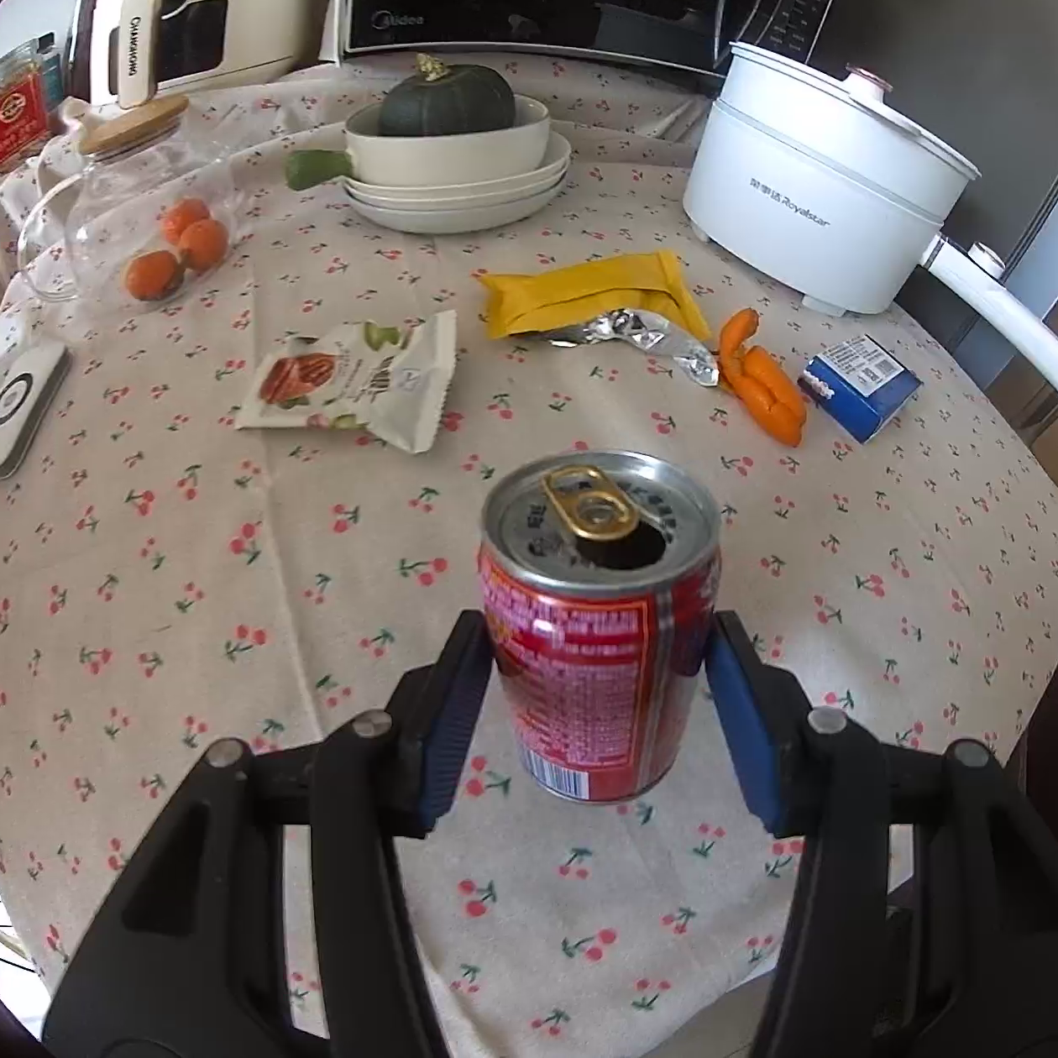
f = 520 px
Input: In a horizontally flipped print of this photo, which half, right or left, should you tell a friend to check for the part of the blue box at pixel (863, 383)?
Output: left
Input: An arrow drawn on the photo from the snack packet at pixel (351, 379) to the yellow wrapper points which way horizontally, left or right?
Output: right
